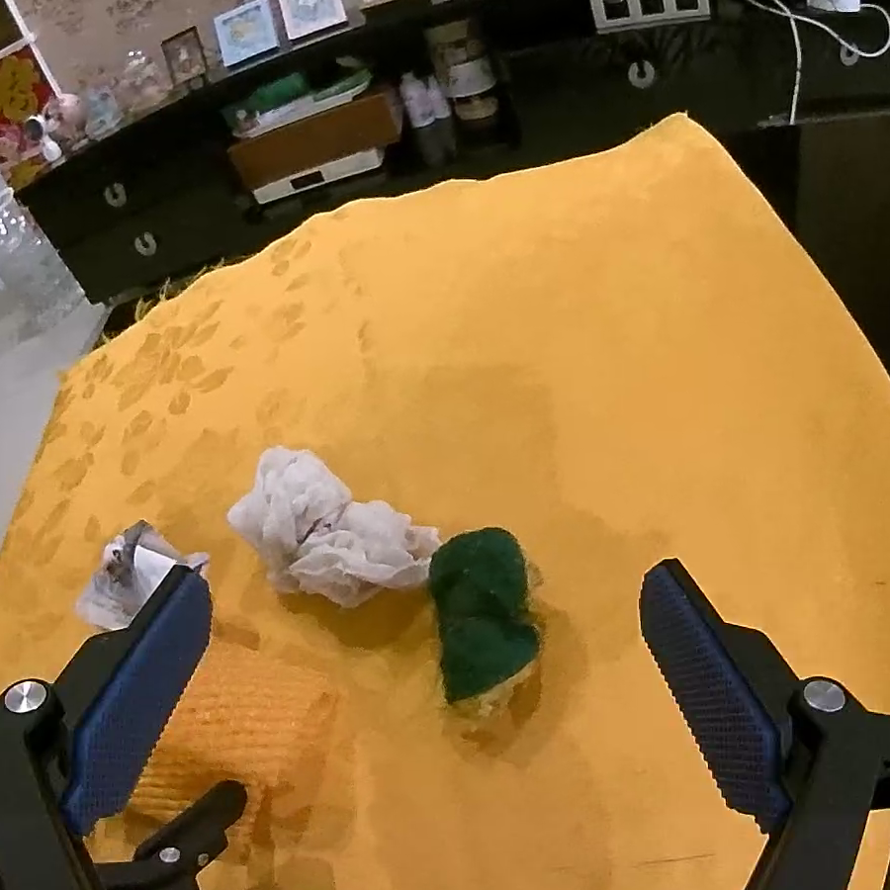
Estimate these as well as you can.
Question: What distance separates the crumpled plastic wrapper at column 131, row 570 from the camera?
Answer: about 0.243 m

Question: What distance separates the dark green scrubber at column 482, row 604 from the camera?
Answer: about 0.192 m

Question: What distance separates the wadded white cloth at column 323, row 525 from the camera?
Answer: about 0.239 m

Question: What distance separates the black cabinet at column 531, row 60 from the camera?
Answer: about 0.954 m

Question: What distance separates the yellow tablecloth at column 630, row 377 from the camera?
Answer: about 0.278 m

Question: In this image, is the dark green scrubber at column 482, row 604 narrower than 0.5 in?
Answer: no

